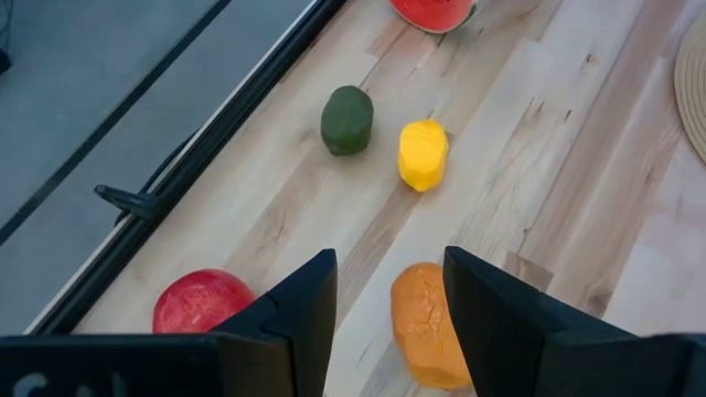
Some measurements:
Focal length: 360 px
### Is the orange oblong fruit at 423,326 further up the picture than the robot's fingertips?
Nope.

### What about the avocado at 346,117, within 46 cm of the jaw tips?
Yep.

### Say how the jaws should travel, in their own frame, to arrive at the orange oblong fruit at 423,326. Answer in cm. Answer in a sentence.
Measured from the fingertips in the gripper's own frame, the orange oblong fruit at 423,326 lies 3.7 cm right, 11.4 cm down and 11.1 cm forward.

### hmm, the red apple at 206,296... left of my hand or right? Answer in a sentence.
The side of the gripper that the red apple at 206,296 is on is the left.

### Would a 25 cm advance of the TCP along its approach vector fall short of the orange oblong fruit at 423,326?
Nope.

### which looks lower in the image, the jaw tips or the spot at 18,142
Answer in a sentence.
In the image, the jaw tips appear lower than the spot at 18,142.

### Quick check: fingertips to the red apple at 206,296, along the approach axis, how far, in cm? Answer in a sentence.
The along-axis distance from the fingertips to the red apple at 206,296 works out to 13.5 cm.

